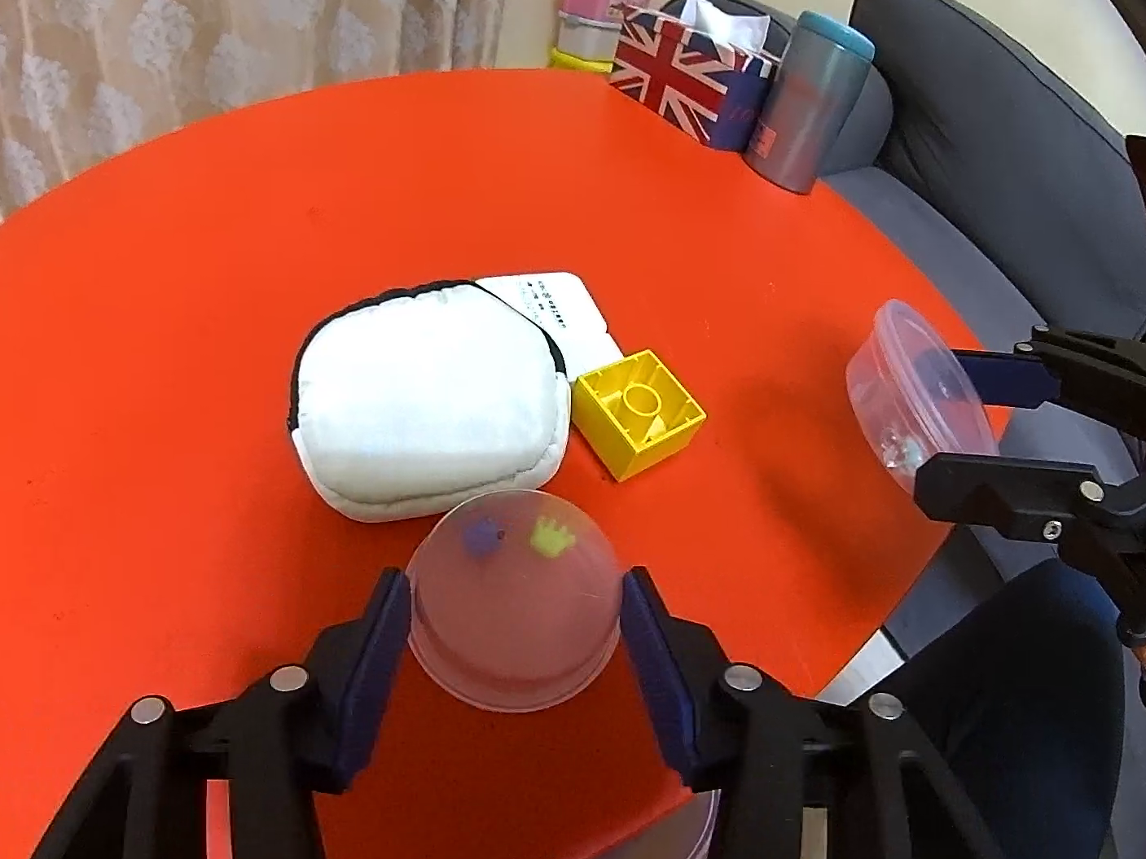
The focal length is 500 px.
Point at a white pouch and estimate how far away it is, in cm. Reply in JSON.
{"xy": [429, 413], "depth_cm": 14.2}
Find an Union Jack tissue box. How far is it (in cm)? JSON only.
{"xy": [682, 83], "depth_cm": 32.2}
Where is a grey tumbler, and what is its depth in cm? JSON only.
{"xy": [808, 111], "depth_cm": 26.3}
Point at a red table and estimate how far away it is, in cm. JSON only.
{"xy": [144, 315], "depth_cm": 17.5}
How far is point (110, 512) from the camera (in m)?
0.130
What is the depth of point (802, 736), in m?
0.058
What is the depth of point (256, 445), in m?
0.151
